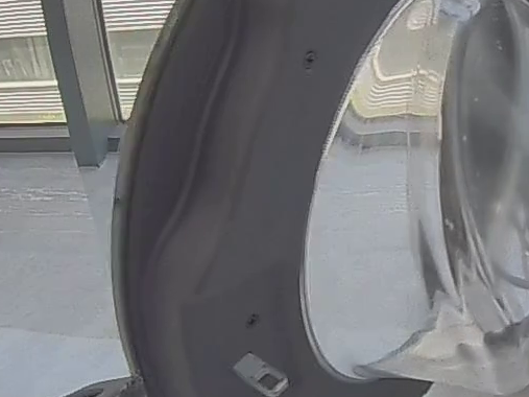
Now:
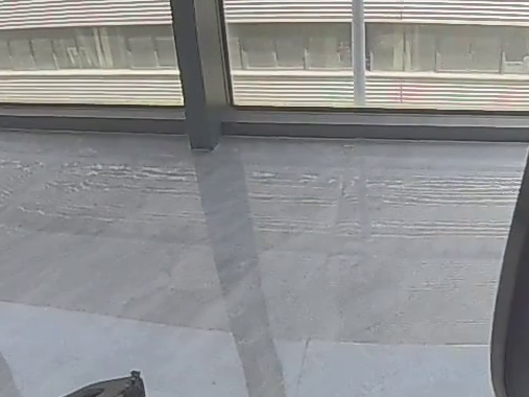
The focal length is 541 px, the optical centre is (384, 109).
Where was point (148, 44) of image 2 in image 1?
[34, 57]
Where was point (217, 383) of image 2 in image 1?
out of view
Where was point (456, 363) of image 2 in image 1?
hidden
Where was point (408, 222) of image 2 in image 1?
hidden
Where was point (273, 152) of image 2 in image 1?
hidden
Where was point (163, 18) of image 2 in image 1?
[45, 33]
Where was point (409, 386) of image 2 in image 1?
out of view
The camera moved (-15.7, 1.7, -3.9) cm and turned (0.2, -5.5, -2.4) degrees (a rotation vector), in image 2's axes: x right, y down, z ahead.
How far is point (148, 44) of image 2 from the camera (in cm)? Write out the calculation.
Match in image 1: (34, 57)
Lens distortion: too large to triangulate
Depth ~ 143.5 cm
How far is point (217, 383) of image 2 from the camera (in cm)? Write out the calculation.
Match in image 1: out of view, so can't triangulate
Depth ~ 72.6 cm
